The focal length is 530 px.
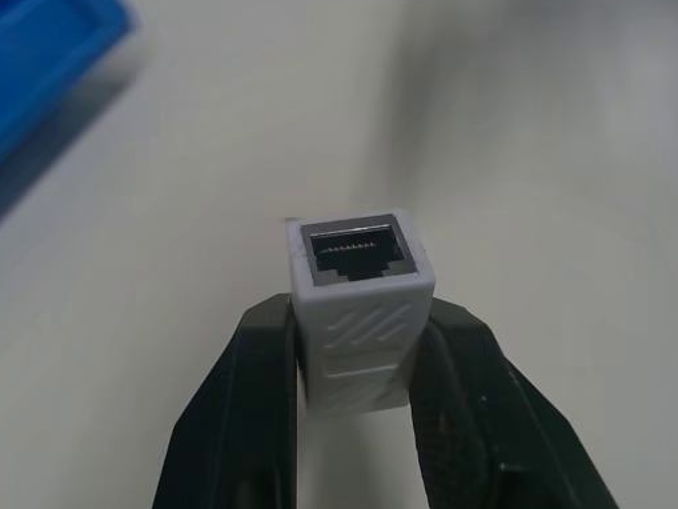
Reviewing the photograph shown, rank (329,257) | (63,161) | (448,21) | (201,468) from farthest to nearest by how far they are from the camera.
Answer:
(448,21), (63,161), (329,257), (201,468)

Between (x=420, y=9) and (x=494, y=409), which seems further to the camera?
(x=420, y=9)

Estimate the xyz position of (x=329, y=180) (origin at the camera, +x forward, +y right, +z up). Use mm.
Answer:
(180, -3, 25)

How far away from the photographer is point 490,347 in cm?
7.6

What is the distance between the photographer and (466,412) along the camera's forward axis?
6.6 cm

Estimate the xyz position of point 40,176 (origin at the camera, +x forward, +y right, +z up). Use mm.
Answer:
(174, -102, 27)

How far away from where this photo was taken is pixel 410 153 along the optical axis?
0.192 metres

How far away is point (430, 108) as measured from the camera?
210 mm

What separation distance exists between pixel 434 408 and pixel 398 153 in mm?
129

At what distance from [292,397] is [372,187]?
12.0 centimetres

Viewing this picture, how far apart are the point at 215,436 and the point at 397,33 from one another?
22.2 centimetres

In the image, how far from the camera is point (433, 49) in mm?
237

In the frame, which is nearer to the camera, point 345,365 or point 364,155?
point 345,365

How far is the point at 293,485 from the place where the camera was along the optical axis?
0.204ft

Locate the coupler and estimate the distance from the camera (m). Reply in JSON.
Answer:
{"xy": [358, 291], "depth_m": 0.076}

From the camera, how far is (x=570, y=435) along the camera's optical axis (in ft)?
0.211

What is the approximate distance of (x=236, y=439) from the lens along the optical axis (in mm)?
61
